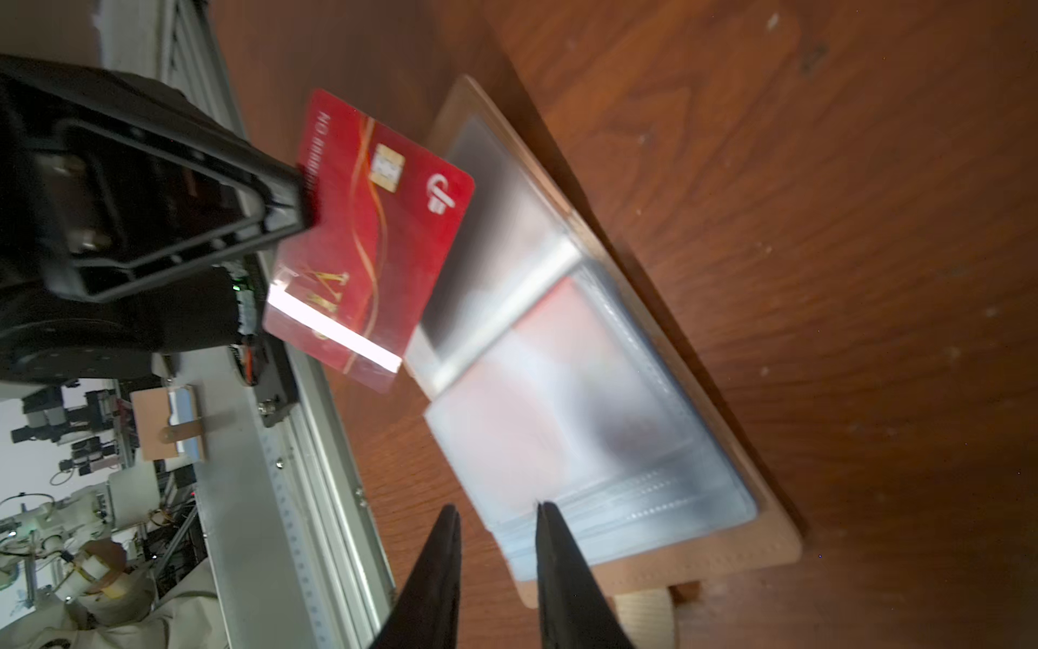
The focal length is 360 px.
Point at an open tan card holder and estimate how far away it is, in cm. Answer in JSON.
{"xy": [777, 542], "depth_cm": 8.8}
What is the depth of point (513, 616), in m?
0.151
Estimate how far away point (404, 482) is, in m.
0.189
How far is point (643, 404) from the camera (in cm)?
10.2
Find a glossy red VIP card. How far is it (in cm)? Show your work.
Pixel: (371, 236)
Edges: (304, 351), (397, 133)
Size in pixels = √((397 − 304)² + (351 − 133)²) = 237 px
Actual size ≈ 8.6 cm
Distance from the camera = focal length × actual size ÷ size in pixels = 360 × 8.6 ÷ 237 = 13.1 cm
